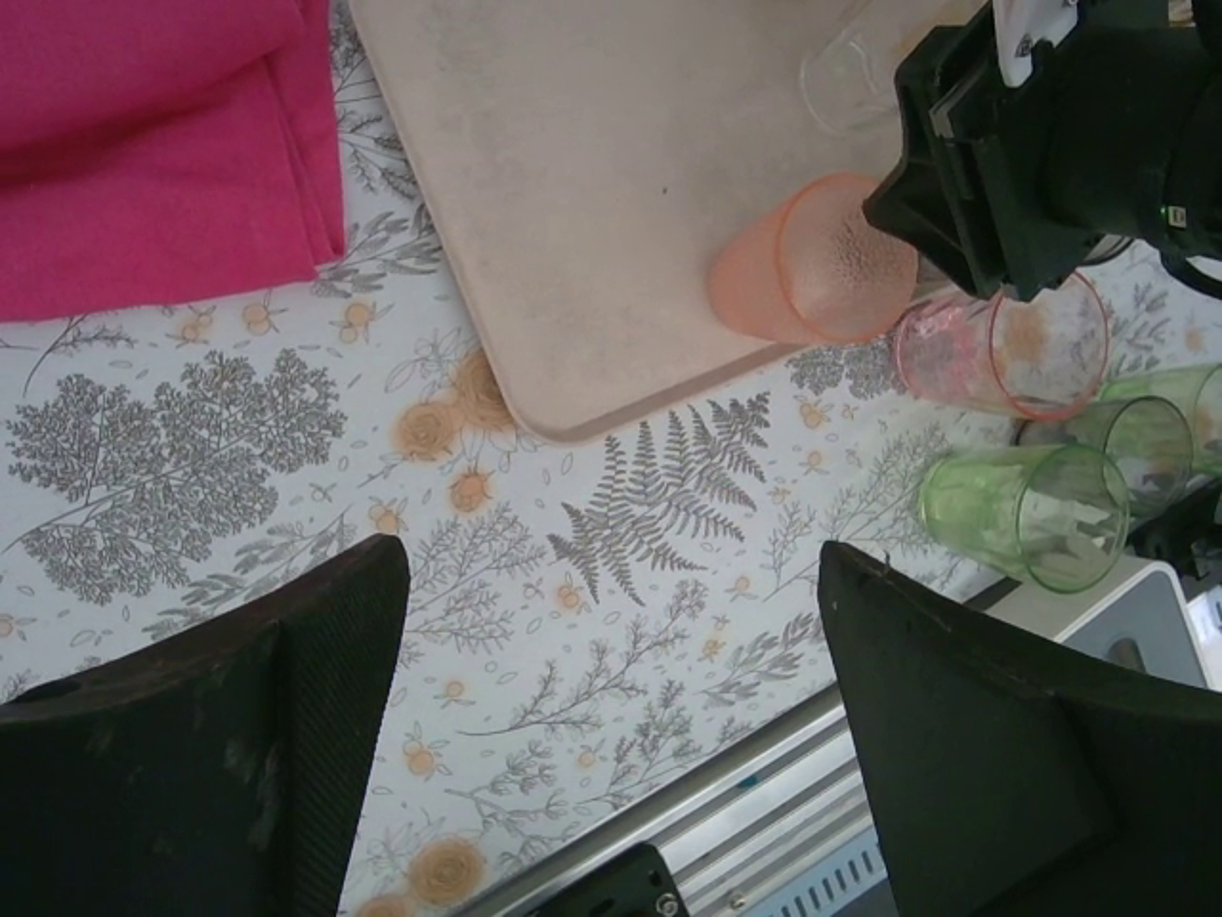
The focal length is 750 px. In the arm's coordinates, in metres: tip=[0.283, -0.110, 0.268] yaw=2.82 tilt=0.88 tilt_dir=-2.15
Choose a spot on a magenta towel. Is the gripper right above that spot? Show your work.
Magenta towel: at (172, 144)
Going straight down, the gripper lands at: (470, 480)
Error right in the picture: about -0.132 m
Error up in the picture: about 0.151 m
Picture right, in the arm's axes = (cos(yaw), sin(yaw)) = (cos(2.82), sin(2.82)) = (-0.949, 0.316)
Picture up, in the arm's axes = (-sin(yaw), cos(yaw)) = (-0.316, -0.949)
Move = error right * picture right + error up * picture up = -0.132 * (-0.949, 0.316) + 0.151 * (-0.316, -0.949) = (0.078, -0.185) m
New position = tip + move = (0.283, -0.110) + (0.078, -0.185) = (0.361, -0.295) m
Distance to move = sqrt(0.078^2 + (-0.185)^2) = 0.201 m
Lined up (within 0.02 m)? 0.201 >= 0.02, so no
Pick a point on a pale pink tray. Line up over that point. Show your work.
Pale pink tray: at (596, 142)
Going straight down, the gripper lands at: (470, 480)
Error right in the picture: about 0.067 m
Error up in the picture: about 0.182 m
Picture right, in the arm's axes = (cos(yaw), sin(yaw)) = (cos(2.82), sin(2.82)) = (-0.949, 0.316)
Picture up, in the arm's axes = (-sin(yaw), cos(yaw)) = (-0.316, -0.949)
Move = error right * picture right + error up * picture up = 0.067 * (-0.949, 0.316) + 0.182 * (-0.316, -0.949) = (-0.121, -0.152) m
New position = tip + move = (0.283, -0.110) + (-0.121, -0.152) = (0.162, -0.262) m
Distance to move = sqrt((-0.121)^2 + (-0.152)^2) = 0.194 m
Lined up already (within 0.02 m)? 0.194 >= 0.02, so no
